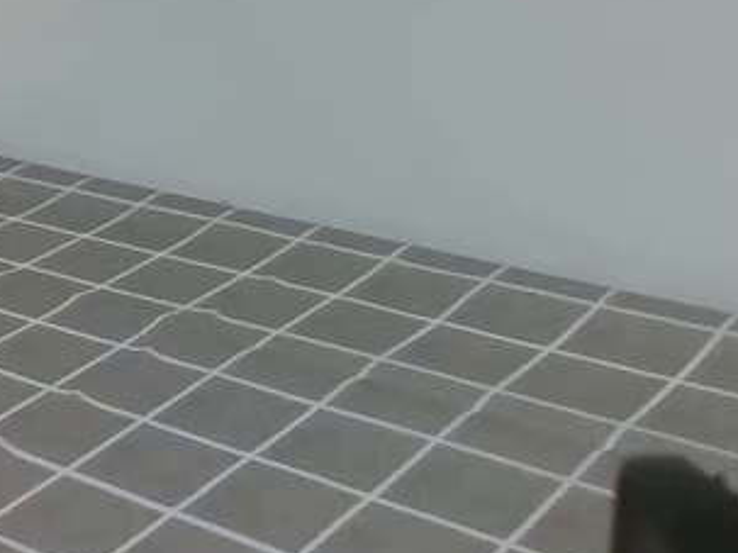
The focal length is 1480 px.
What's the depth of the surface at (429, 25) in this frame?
59 cm
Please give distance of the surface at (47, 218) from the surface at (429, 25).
21 cm
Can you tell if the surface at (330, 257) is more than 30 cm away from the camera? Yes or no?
yes
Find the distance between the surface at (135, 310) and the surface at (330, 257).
9 cm
